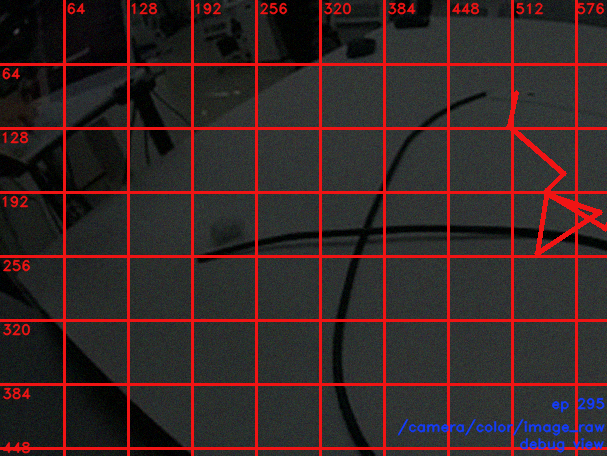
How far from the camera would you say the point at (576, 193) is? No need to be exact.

14 inches.

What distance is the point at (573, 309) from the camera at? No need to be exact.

10 inches.

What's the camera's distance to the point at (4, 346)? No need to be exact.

Close to 12 inches.

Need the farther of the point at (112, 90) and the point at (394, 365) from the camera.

The farther one is the point at (112, 90).

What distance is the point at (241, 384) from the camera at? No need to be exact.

Looks like 11 inches.

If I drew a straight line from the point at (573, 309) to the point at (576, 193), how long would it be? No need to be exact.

My estimate is 6 inches.

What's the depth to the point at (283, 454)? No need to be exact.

I'd estimate 9 inches.

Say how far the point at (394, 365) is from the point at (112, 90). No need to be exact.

I'd say 22 inches.

